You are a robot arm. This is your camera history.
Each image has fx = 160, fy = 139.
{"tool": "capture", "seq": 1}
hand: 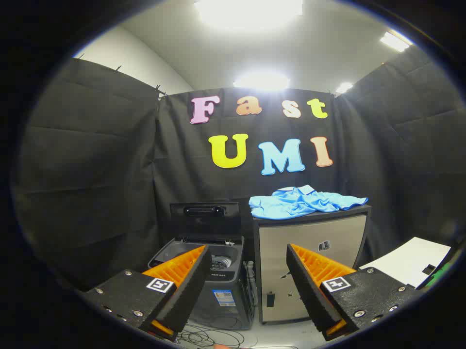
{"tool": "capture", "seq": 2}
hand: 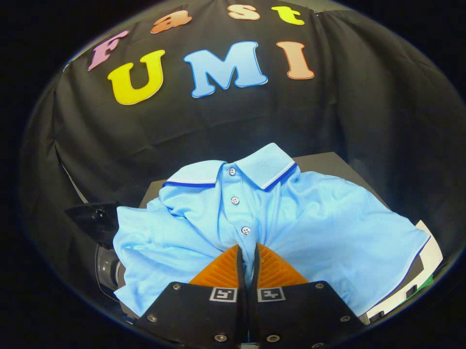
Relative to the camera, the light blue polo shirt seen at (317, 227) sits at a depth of 13.9 centimeters.
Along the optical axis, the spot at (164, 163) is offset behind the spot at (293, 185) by 59.8 centimeters.
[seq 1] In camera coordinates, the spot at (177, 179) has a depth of 119.0 centimeters.
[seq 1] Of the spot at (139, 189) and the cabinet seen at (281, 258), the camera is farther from the spot at (139, 189).
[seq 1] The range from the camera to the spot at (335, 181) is 114.2 centimeters.
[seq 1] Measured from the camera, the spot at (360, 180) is 96.1 centimeters away.
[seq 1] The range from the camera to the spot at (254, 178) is 125.1 centimeters.
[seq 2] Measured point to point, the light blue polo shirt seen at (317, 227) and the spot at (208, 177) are 14.7 centimeters apart.
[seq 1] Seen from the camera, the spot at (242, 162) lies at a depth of 128.1 centimeters.
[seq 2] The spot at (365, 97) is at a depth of 47.7 centimeters.
